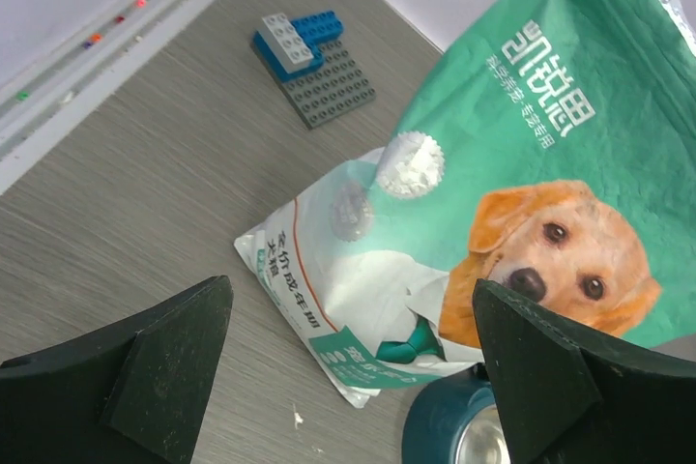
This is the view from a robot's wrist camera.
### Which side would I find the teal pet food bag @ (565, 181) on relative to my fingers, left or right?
right

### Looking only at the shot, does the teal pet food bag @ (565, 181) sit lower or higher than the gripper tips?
higher

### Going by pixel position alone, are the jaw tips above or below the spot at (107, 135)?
below

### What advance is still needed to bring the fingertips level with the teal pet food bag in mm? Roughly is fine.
approximately 90 millimeters

